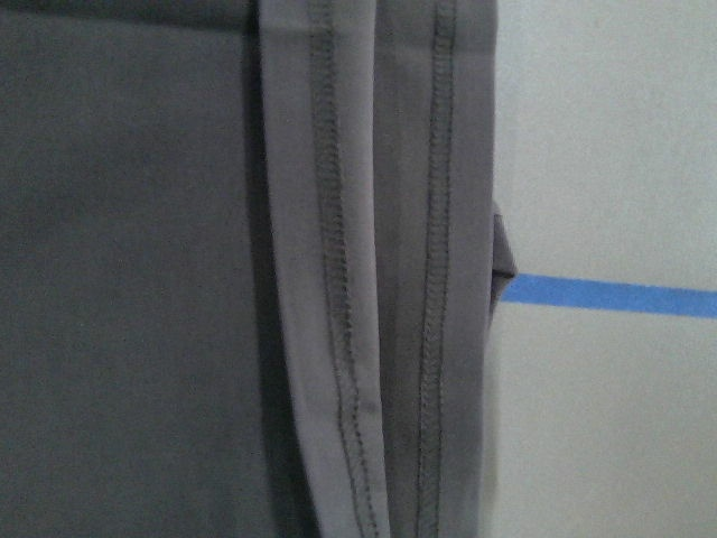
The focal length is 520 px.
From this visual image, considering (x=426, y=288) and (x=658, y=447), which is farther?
(x=658, y=447)

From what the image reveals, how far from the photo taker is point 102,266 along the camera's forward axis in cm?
14.5

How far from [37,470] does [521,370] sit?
0.146m

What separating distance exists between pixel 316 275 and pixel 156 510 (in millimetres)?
79

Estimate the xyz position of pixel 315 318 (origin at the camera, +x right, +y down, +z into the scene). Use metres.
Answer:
(-0.013, 0.015, 0.154)

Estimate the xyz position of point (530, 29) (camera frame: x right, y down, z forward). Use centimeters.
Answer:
(6.0, -8.4, 18.3)

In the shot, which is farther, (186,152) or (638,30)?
(638,30)

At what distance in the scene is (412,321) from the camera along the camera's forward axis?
162mm

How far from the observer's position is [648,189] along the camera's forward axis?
19.0cm

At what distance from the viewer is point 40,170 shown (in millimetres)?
143

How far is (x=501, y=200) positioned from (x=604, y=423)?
3.35 inches

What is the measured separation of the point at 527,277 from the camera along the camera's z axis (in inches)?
6.93

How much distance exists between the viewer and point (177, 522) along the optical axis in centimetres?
14.5

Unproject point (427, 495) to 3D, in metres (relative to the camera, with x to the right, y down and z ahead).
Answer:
(0.021, 0.070, 0.160)

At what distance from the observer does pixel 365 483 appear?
154 millimetres

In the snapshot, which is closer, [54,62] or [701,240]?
[54,62]

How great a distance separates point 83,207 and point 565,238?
15.3cm

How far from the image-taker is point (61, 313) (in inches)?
5.59

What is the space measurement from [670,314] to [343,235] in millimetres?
125

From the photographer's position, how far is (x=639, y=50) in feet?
0.633

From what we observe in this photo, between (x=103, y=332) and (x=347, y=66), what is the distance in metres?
0.105
